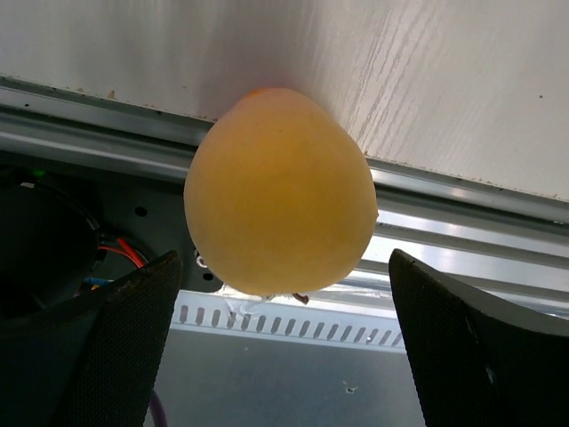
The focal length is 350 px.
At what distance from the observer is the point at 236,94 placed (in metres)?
0.16

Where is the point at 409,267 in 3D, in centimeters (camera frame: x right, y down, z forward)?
(4.5, 2.1, 12.7)

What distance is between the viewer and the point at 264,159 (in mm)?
114

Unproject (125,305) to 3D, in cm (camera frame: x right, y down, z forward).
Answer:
(-4.7, 2.8, 10.0)

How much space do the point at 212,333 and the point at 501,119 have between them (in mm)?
222

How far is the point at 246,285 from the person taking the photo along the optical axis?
128mm

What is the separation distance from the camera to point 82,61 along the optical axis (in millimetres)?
143

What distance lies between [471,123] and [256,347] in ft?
0.68

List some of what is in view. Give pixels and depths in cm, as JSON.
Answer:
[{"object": "orange fruit", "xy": [280, 190], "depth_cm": 11.4}]

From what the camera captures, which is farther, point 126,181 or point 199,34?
point 126,181

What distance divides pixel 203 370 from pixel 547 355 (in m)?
0.27

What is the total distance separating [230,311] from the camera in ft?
0.78

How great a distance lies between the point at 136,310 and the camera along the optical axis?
4.22 inches

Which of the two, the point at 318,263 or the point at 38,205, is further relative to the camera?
the point at 38,205

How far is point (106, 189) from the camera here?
181 millimetres

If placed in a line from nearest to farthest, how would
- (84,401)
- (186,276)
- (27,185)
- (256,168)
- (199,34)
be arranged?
(84,401)
(256,168)
(199,34)
(27,185)
(186,276)

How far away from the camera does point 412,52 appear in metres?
0.15

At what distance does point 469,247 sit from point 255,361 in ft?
0.59
